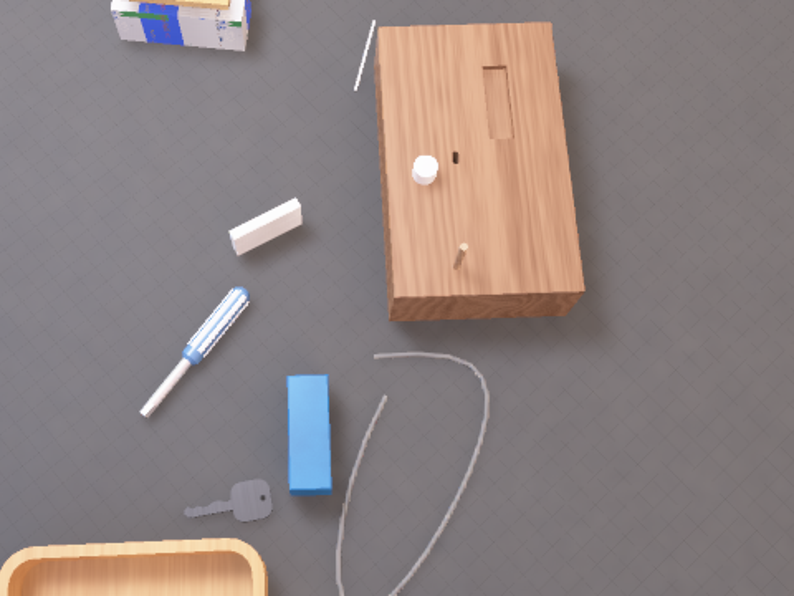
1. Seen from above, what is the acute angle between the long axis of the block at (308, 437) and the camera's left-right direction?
87 degrees
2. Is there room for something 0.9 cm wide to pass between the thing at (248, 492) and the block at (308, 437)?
yes
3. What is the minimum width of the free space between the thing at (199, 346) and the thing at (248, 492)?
7.0 cm
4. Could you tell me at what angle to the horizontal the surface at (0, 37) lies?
0 degrees
